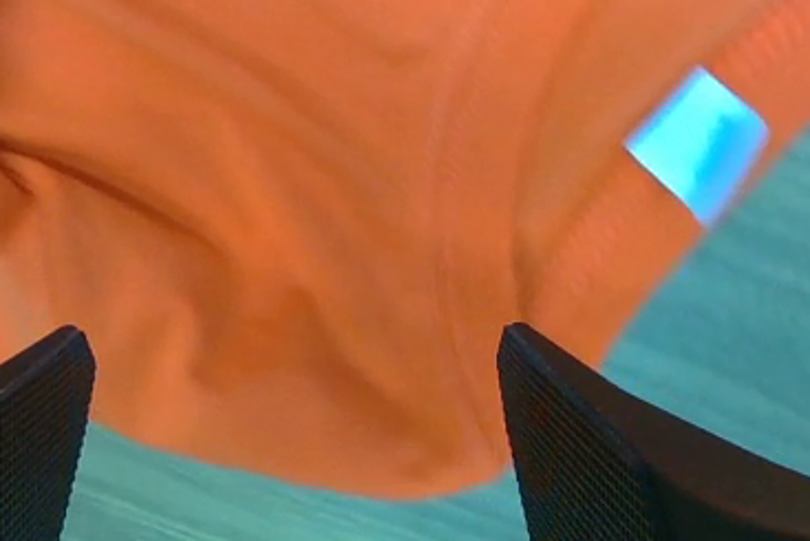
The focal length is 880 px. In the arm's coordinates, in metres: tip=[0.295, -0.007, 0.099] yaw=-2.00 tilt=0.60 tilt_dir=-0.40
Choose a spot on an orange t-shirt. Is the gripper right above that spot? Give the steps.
Orange t-shirt: pixel (232, 36)
Where the gripper would land: (310, 223)
Error right in the image ≈ -0.018 m
Error up in the image ≈ 0.048 m
Image right, in the arm's axes = (cos(yaw), sin(yaw)) = (cos(-2.00), sin(-2.00)) = (-0.416, -0.909)
Image up, in the arm's axes = (-sin(yaw), cos(yaw)) = (0.909, -0.416)
Move = error right × image right + error up × image up = -0.018 × (-0.416, -0.909) + 0.048 × (0.909, -0.416) = (0.051, -0.004) m
Goal = tip + move = (0.295, -0.007) + (0.051, -0.004) = (0.346, -0.011) m
Length of the move = √(0.051² + (-0.004)²) = 0.051 m
Lined up (within 0.02 m)? 0.051 ≥ 0.02, so no
